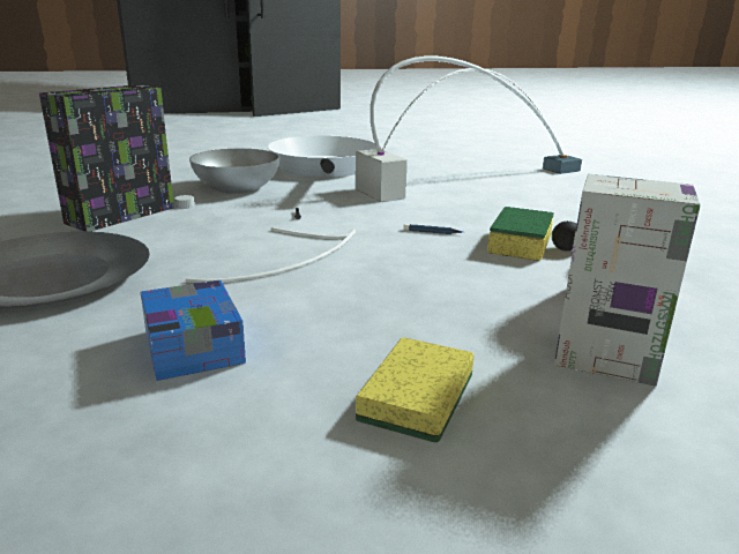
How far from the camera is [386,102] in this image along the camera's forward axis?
232.1 centimetres

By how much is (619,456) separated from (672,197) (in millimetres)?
212

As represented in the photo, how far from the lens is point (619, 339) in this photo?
544 mm

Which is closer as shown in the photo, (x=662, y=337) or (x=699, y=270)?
(x=662, y=337)

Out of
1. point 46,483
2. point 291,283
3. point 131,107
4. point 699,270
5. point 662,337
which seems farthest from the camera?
point 131,107

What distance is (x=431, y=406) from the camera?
472 mm

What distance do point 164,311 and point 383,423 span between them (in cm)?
23.4

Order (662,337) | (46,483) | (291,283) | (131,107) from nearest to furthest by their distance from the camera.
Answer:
(46,483) < (662,337) < (291,283) < (131,107)

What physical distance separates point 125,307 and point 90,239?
0.213 metres

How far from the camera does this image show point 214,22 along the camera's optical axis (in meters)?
1.881

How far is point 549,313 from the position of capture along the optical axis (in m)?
0.680

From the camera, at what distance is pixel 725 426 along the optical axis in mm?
495

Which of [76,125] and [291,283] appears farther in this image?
[76,125]

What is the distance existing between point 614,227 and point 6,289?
657 mm

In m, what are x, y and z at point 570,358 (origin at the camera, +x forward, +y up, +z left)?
(0.568, -0.076, -0.189)

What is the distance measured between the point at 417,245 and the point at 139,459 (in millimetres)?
523

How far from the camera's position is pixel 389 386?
49.7 cm

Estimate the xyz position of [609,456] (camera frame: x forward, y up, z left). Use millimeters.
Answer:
(458, -136, -181)

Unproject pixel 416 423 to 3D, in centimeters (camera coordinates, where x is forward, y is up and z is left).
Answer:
(46.8, -11.3, -3.6)

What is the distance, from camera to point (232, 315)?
0.559 m

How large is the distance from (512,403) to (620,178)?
0.228 m

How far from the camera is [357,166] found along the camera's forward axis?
1124 mm
